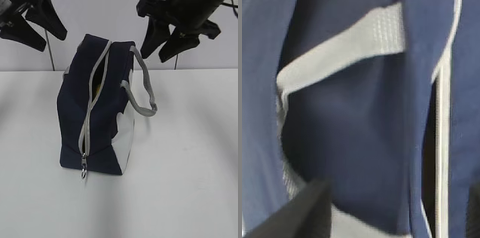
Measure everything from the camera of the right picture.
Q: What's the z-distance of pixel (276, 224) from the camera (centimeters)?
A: About 8.8 centimeters
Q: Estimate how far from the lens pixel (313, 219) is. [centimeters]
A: About 9.6 centimeters
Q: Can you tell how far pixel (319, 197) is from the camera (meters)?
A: About 0.103 meters
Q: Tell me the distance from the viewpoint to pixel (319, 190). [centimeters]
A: About 10.8 centimeters
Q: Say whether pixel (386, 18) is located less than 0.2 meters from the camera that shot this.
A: Yes
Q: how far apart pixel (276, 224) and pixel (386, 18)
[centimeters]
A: About 8.2 centimeters
